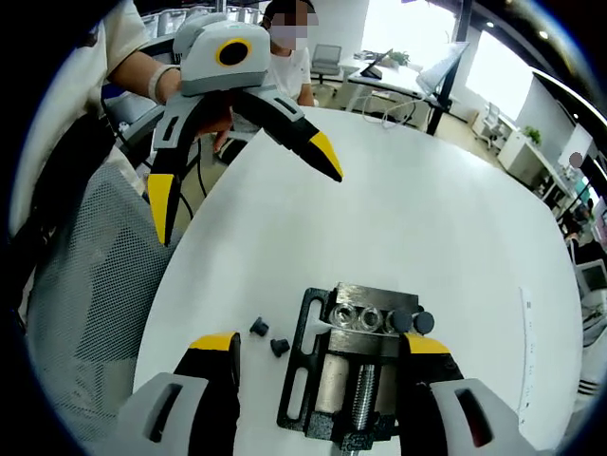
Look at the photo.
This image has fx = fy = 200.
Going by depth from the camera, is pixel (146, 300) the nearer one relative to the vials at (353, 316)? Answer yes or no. No
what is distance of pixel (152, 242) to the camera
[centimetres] Approx. 20.7 centimetres
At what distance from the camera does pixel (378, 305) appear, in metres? Approx. 0.159 metres
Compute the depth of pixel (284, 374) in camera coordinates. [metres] Approx. 0.158 metres
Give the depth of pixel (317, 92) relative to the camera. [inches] Approx. 112.3 inches
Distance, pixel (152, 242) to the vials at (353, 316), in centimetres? Approx. 26.2 centimetres
